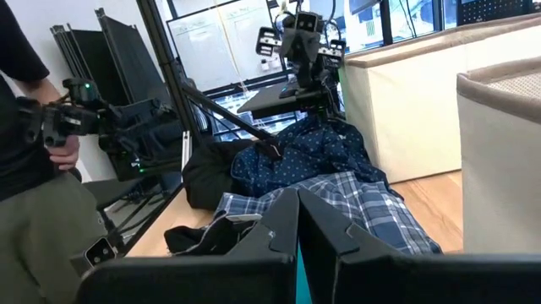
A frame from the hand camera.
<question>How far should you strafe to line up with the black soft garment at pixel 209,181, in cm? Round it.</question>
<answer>left 14</answer>
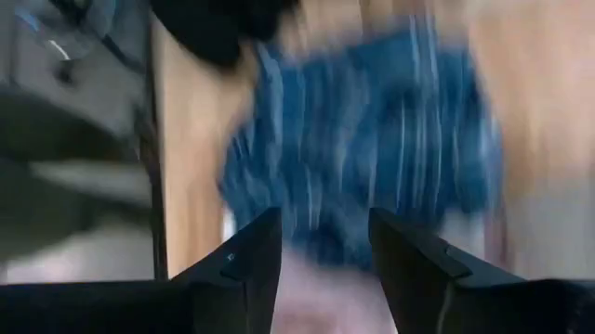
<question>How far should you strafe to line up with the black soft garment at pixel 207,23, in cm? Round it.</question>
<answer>left 14</answer>
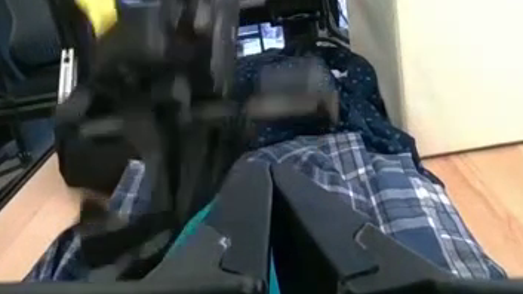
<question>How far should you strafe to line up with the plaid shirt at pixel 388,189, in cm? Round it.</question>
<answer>right 7</answer>
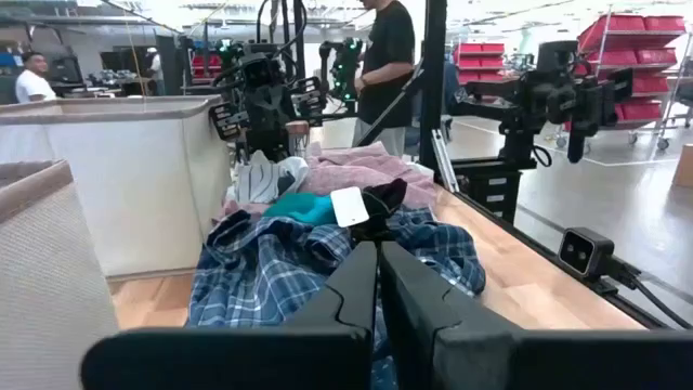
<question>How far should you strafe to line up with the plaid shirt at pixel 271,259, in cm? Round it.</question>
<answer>left 9</answer>
